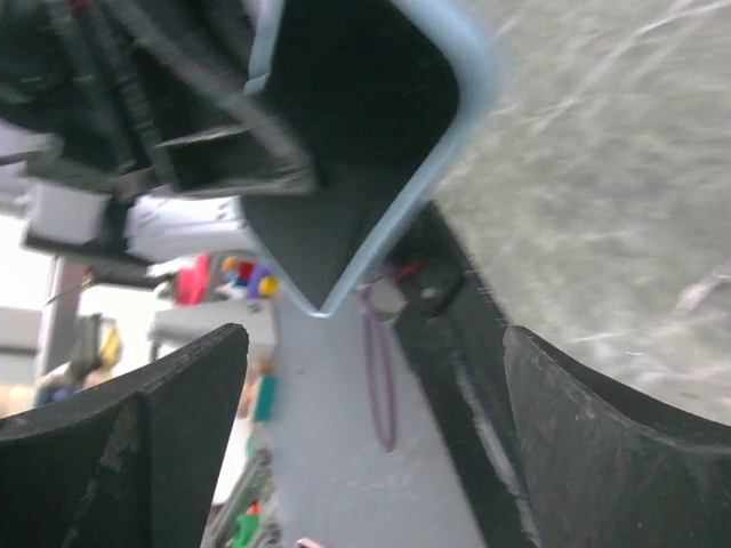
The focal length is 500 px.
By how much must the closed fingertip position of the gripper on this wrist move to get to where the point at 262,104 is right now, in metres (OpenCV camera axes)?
(-0.039, -0.078, 0.029)

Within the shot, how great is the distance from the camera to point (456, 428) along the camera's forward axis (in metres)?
0.417

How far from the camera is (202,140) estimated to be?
206mm

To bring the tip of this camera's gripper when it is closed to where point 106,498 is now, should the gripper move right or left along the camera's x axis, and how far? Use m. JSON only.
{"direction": "left", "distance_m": 0.043}

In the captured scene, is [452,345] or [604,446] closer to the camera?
[604,446]

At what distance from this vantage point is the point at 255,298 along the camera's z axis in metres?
0.907

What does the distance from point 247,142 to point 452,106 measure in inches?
3.60

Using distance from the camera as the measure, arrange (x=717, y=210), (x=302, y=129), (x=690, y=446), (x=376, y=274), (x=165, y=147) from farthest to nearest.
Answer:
(x=376, y=274) → (x=717, y=210) → (x=165, y=147) → (x=302, y=129) → (x=690, y=446)

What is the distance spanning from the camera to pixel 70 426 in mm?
76

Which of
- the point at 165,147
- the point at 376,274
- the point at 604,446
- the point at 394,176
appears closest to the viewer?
the point at 604,446

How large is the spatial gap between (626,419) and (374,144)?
108 millimetres

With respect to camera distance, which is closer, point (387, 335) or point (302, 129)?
point (302, 129)

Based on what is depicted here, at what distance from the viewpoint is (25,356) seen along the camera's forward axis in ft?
9.841

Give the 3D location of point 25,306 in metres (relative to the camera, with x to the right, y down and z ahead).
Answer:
(-1.908, 0.183, 2.876)

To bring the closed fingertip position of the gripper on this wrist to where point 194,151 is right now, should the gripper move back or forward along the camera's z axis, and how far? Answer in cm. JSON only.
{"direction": "forward", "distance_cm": 6.1}

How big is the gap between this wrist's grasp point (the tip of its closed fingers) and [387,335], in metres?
0.397

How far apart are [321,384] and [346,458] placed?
0.408ft

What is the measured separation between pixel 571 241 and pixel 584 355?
8.3 cm

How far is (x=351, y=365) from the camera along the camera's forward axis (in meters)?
0.610

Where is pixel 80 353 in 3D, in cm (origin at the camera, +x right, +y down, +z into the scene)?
(-156.3, 43.7, 279.9)

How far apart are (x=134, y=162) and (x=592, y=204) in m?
0.287

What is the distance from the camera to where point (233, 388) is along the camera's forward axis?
0.141 metres

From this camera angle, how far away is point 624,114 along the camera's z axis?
1.084 ft

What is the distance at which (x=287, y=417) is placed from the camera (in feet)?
2.502

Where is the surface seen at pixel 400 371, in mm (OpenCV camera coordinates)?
(36, 100, 508)

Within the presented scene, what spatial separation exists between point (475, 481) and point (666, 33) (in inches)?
13.69

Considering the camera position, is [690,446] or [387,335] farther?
[387,335]
